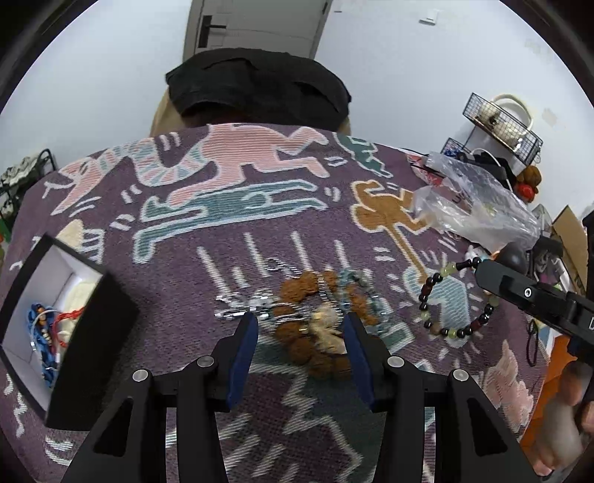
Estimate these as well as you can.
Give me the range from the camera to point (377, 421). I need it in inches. 5.4 in
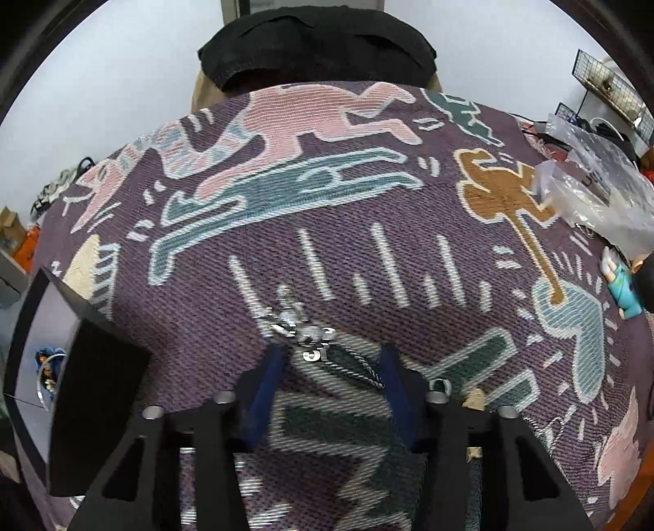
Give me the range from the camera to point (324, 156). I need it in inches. 8.1 in
